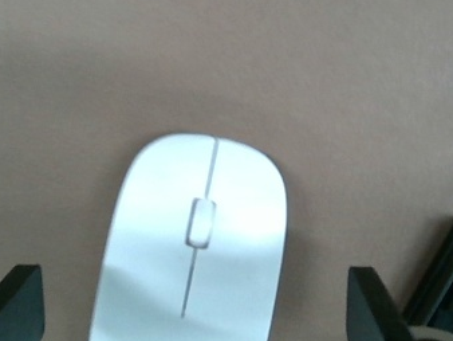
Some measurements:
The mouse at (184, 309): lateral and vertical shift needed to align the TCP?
Left 0.003 m and down 0.000 m
